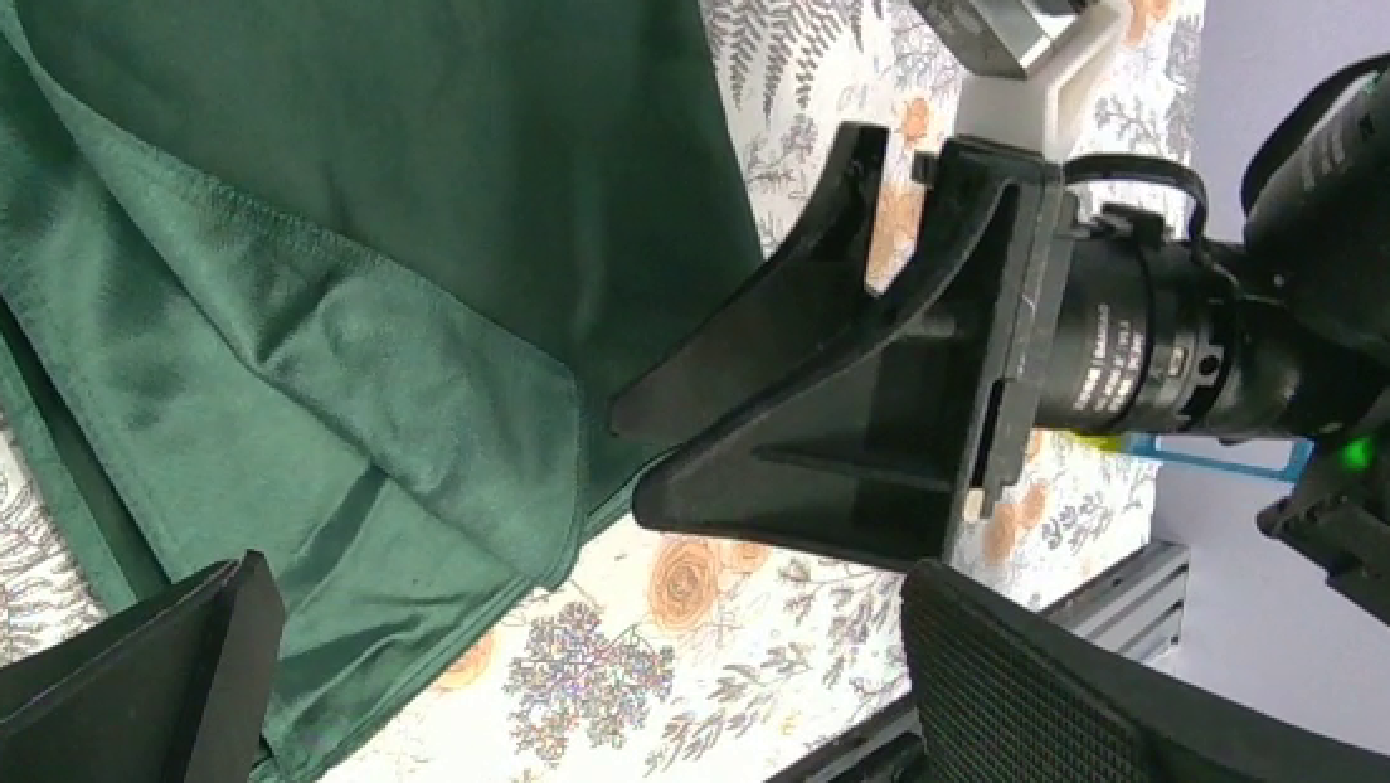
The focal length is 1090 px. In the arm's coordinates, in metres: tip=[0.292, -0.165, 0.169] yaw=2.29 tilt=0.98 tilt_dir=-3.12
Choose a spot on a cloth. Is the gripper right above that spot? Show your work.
Cloth: at (260, 84)
Going straight down, the gripper lands at: (135, 426)
Error right in the image ≈ 0.036 m
Error up in the image ≈ 0.082 m
Image right, in the arm's axes = (cos(yaw), sin(yaw)) = (cos(2.29), sin(2.29)) = (-0.659, 0.752)
Image up, in the arm's axes = (-sin(yaw), cos(yaw)) = (-0.752, -0.659)
Move = error right × image right + error up × image up = 0.036 × (-0.659, 0.752) + 0.082 × (-0.752, -0.659) = (-0.085, -0.027) m
New position = tip + move = (0.292, -0.165) + (-0.085, -0.027) = (0.207, -0.192) m
Distance to move = √((-0.085)² + (-0.027)²) = 0.089 m
Lined up (within 0.02 m)? 0.089 ≥ 0.02, so no
